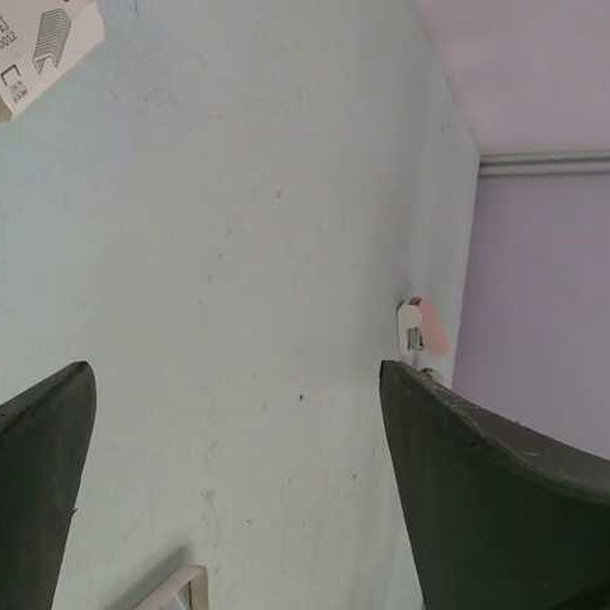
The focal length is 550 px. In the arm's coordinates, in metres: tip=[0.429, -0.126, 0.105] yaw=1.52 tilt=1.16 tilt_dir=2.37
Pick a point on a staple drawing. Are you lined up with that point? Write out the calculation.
Staple drawing: pixel (51, 38)
Spot straight below the gripper: (21, 337)
Error right in the picture ≈ 0.002 m
Error up in the picture ≈ 0.102 m
Picture right, in the arm's axes = (cos(yaw), sin(yaw)) = (cos(1.52), sin(1.52)) = (0.051, 0.999)
Picture up, in the arm's axes = (-sin(yaw), cos(yaw)) = (-0.999, 0.051)
Move = error right × picture right + error up × picture up = 0.002 × (0.051, 0.999) + 0.102 × (-0.999, 0.051) = (-0.102, 0.007) m
Target = tip + move = (0.429, -0.126) + (-0.102, 0.007) = (0.327, -0.119) m
Length of the move = √((-0.102)² + 0.007²) = 0.102 m
Lined up (within 0.02 m)? 0.102 ≥ 0.02, so no
